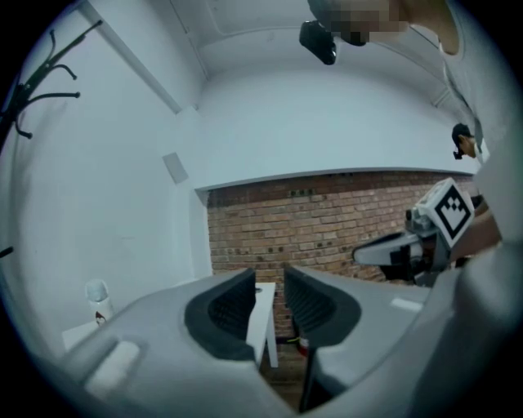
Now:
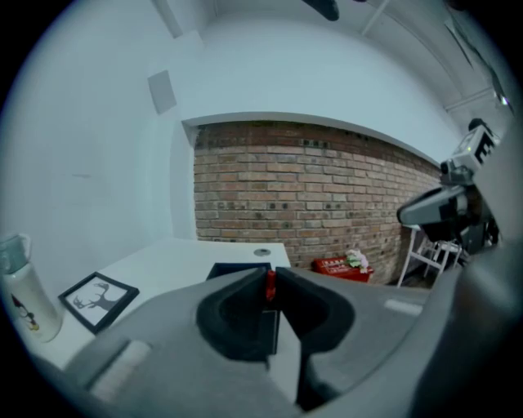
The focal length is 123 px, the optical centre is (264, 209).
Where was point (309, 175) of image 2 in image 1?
[298, 220]
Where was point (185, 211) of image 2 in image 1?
[203, 257]
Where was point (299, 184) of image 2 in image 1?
[291, 229]
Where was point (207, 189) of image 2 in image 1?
[219, 239]
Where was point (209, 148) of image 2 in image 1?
[218, 207]
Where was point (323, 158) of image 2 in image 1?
[309, 204]
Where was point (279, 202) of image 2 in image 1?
[275, 246]
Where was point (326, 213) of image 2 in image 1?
[318, 251]
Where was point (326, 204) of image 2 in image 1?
[317, 243]
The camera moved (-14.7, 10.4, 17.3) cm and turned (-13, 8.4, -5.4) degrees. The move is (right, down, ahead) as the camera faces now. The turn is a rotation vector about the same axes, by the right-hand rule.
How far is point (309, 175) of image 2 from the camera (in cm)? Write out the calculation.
Match in image 1: (298, 220)
Lens distortion: small
Without the rotation = (298, 220) rotated by (13, -8.4, 5.4) degrees = (279, 194)
Disparity in x = 279 - 309 = -30 px
Pixels from centre = 279 - 264 = 15 px
Depth = (focal length * move right - pixels from centre * move ahead) / disparity = (123 * (-14.7) - 15 * 17.3) / (-30) = (-1808.1 - 259.5) / (-30) = -2067.6 / (-30) = 68.9 cm
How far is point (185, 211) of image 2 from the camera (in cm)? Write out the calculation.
Match in image 1: (203, 257)
Lens distortion: too large to triangulate
Depth by eye ≈ 59.5 cm
